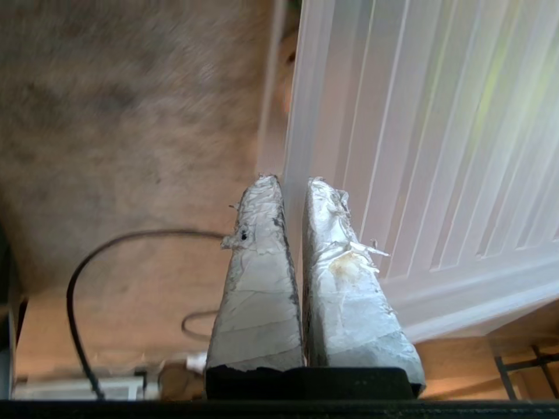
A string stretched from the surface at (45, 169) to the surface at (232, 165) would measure 18.2 cm.
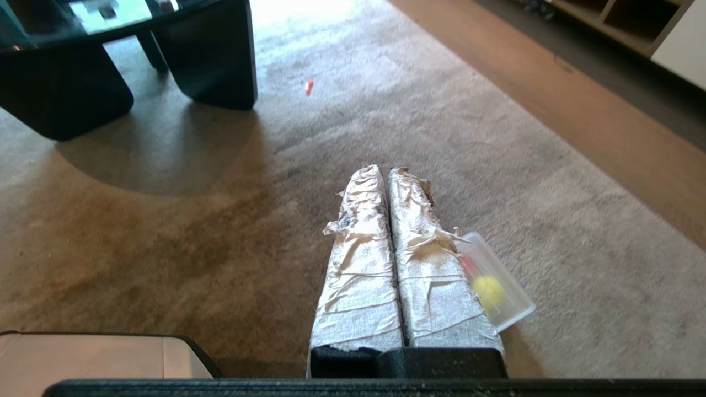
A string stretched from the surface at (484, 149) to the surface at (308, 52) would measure 67.3 cm.
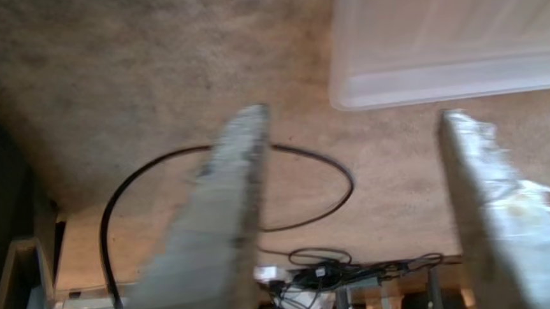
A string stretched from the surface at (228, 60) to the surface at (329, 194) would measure 34.2 cm.
